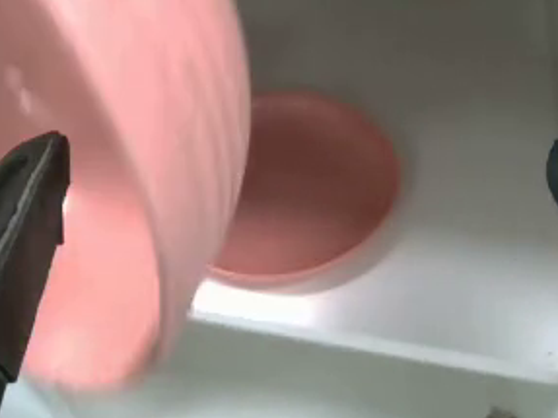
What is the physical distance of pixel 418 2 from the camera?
53.7 centimetres

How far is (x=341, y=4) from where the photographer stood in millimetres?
547

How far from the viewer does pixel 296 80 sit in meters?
0.490

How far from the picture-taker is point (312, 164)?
1.409ft

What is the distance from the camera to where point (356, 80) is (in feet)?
1.584

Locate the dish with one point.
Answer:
[317,193]

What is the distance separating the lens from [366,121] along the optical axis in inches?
17.89
